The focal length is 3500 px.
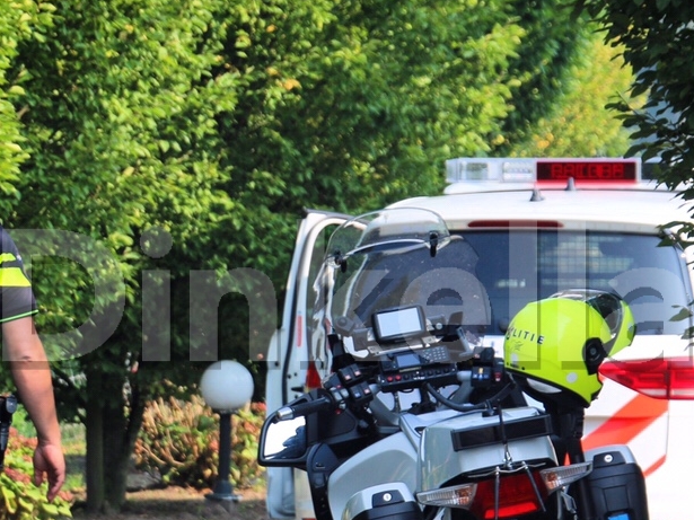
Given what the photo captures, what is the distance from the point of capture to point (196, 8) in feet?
84.6

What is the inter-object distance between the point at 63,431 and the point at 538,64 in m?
7.88

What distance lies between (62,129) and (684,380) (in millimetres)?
8276

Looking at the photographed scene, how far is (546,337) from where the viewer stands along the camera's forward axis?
35.4ft

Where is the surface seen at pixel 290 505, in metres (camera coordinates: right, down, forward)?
(-0.30, 1.29, 18.43)

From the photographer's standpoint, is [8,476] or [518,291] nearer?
[518,291]

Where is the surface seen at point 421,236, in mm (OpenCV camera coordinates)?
(257, -82, 12109)

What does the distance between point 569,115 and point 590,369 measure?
62595 mm

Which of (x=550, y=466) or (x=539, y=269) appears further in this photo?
(x=539, y=269)

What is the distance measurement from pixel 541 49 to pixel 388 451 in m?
34.6

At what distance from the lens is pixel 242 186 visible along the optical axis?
2900cm

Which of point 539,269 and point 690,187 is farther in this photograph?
point 539,269

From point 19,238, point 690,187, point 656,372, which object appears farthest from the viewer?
point 19,238

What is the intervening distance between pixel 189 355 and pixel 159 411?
217 inches

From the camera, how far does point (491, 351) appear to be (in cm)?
1123

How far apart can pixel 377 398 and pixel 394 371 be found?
0.18 metres

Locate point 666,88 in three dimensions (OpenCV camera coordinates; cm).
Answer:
(108, -58, 1188)

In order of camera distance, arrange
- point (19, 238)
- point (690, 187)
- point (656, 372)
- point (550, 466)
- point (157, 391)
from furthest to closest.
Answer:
point (157, 391) > point (19, 238) > point (656, 372) > point (690, 187) > point (550, 466)

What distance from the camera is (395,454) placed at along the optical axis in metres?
10.8

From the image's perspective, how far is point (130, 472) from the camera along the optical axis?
3497 cm

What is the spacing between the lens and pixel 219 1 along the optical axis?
26.8 m

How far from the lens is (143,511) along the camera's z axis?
96.6 ft

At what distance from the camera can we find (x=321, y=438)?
11.5 metres
